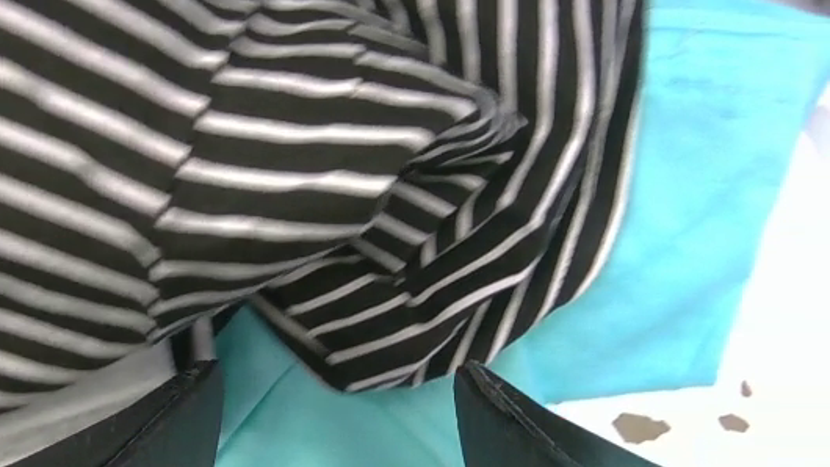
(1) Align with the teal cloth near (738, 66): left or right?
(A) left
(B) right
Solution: B
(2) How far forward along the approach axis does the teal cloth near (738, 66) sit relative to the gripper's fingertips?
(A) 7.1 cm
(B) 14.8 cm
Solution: A
